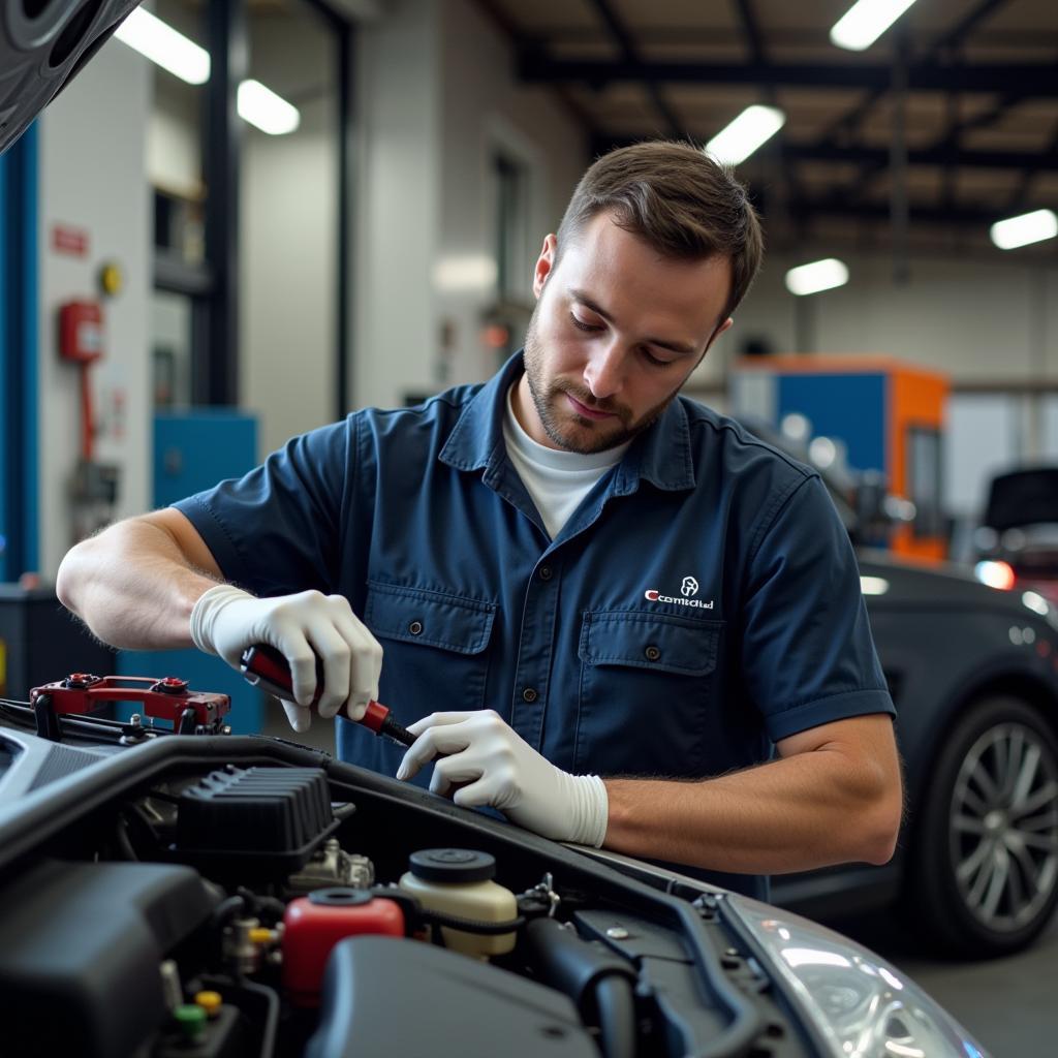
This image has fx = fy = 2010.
real distance the red-handled tool located at (x=281, y=686) to pixel (x=789, y=839) - 0.51 m
the white latex glove located at (x=507, y=777) range from camera - 1.77 m
est. distance pixel (x=851, y=613) to the white latex glove located at (x=507, y=777) - 0.47 m
